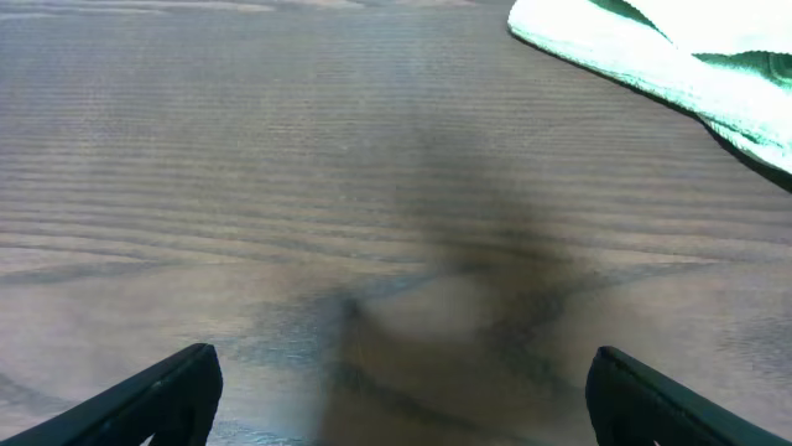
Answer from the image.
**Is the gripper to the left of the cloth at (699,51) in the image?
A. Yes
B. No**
A

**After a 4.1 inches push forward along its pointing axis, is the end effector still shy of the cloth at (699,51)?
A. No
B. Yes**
B

